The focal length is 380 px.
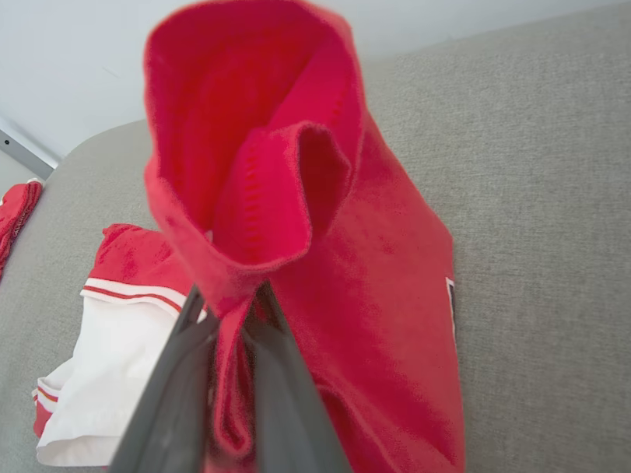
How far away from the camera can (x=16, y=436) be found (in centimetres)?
27.7

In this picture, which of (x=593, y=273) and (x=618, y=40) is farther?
(x=618, y=40)

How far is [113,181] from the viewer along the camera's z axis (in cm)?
43.8

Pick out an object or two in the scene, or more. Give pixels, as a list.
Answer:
- red cloth (277, 187)

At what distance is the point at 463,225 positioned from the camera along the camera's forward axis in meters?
0.215

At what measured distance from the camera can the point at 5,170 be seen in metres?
0.869

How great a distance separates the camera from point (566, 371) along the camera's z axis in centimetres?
16.4

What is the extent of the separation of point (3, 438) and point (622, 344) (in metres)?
0.432

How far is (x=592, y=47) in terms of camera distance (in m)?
0.257

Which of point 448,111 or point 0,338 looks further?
point 0,338

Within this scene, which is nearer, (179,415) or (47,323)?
(179,415)

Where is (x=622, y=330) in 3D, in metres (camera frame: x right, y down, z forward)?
(0.117, 0.037, 0.164)

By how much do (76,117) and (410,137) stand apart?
2.396 ft

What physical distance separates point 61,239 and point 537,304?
18.15 inches

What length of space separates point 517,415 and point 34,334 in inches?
15.73

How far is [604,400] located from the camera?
0.504 feet

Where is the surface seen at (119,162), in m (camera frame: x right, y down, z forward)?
(-0.248, -0.095, 0.459)

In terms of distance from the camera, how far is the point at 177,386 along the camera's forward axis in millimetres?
63
